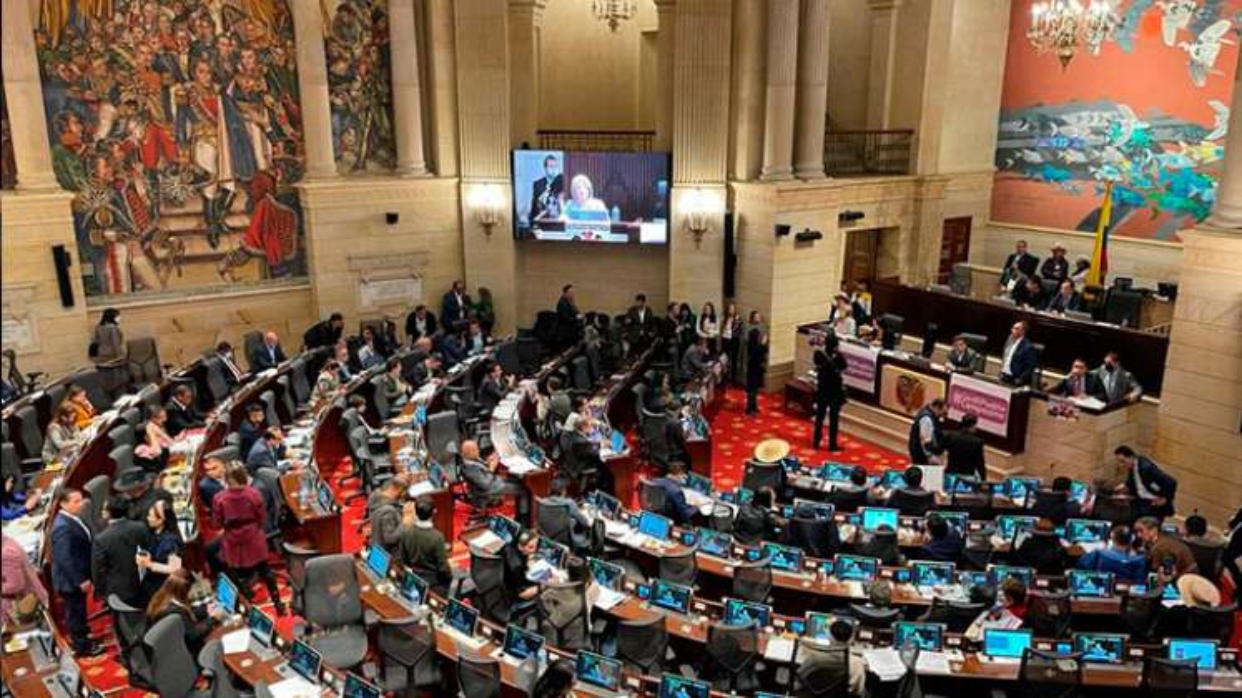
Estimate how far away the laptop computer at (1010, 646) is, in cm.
782.0
